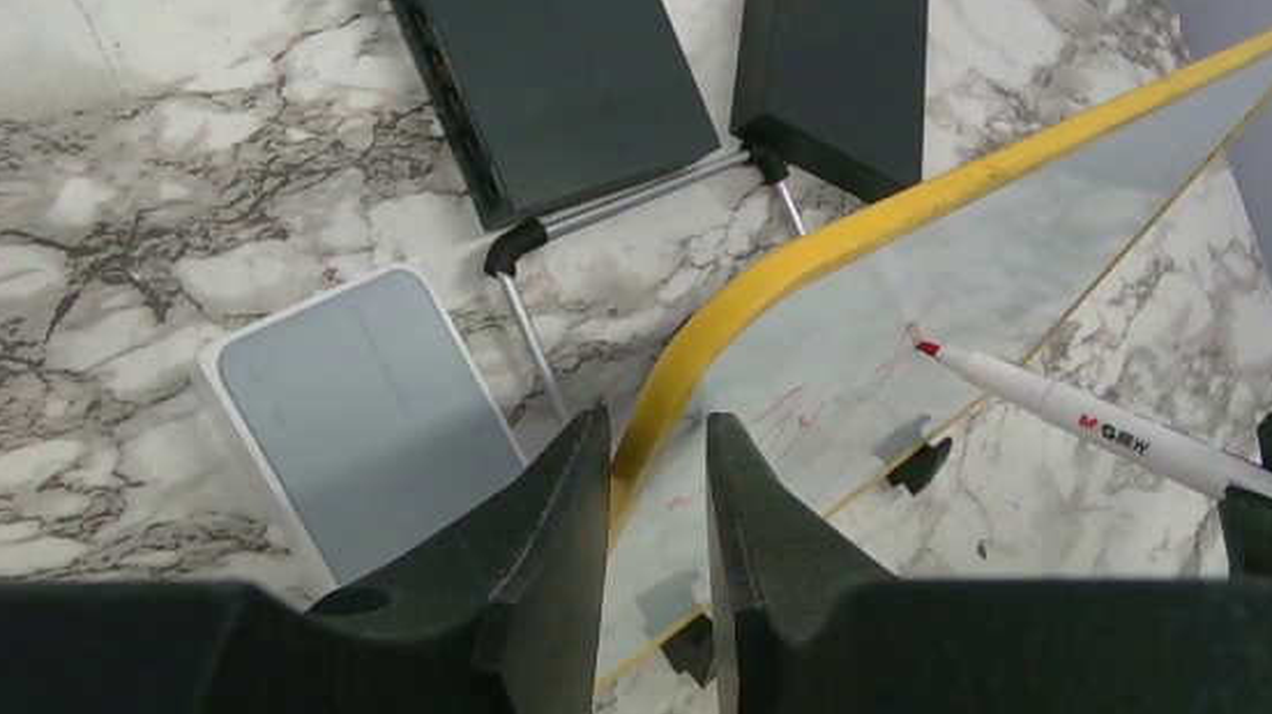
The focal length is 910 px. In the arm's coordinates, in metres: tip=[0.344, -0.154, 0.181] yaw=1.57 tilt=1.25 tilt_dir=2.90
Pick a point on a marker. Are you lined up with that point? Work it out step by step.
Marker: at (1176, 457)
Spot straight below the gripper: (658, 433)
Gap right in the picture ≈ 0.105 m
Gap up in the picture ≈ 0.001 m
Picture right, in the arm's axes = (cos(yaw), sin(yaw)) = (cos(1.57), sin(1.57)) = (0.001, 1.000)
Picture up, in the arm's axes = (-sin(yaw), cos(yaw)) = (-1.000, 0.001)
Move = gap right × picture right + gap up × picture up = 0.105 × (0.001, 1.000) + 0.001 × (-1.000, 0.001) = (-0.001, 0.105) m
New position = tip + move = (0.344, -0.154) + (-0.001, 0.105) = (0.343, -0.049) m
Length of the move = √((-0.001)² + 0.105²) = 0.105 m
Lined up (within 0.02 m)? 0.105 ≥ 0.02, so no
